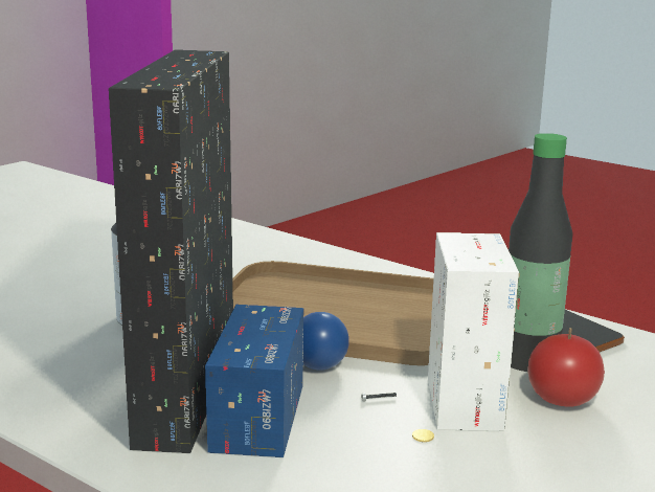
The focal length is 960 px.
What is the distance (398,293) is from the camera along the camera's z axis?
1.123m

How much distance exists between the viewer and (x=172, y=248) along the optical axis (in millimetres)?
732

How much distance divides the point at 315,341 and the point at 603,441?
277mm

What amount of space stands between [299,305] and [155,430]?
329 mm

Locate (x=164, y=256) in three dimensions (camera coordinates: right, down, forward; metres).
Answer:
(-0.124, 0.008, 0.735)

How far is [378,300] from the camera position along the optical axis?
1100 mm

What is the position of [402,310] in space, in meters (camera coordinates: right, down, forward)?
(0.084, 0.073, 1.075)

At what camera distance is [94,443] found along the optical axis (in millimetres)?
805

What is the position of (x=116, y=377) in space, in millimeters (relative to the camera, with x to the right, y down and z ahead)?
(-201, 125, 918)

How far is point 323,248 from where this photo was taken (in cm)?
127.7

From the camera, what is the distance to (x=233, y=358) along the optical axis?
0.776 m

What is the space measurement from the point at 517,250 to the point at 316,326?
0.676 ft

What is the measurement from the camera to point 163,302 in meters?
0.748

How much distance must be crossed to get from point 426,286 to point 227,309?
0.296 m

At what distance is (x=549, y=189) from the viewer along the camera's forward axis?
2.931 ft

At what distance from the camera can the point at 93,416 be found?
2.782 ft
